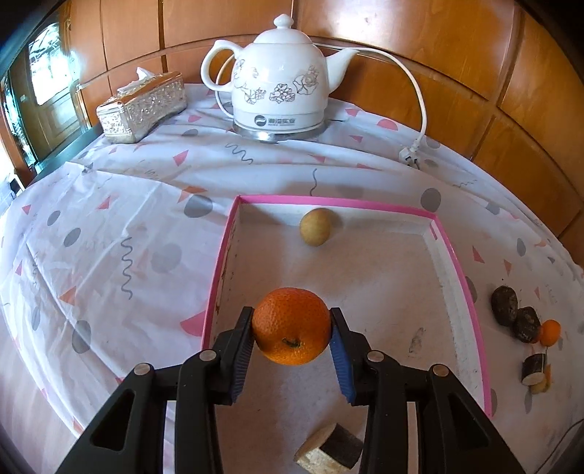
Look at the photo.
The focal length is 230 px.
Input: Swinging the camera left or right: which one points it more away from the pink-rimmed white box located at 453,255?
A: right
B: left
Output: B
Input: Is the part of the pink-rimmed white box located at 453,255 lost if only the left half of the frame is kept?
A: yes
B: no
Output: A
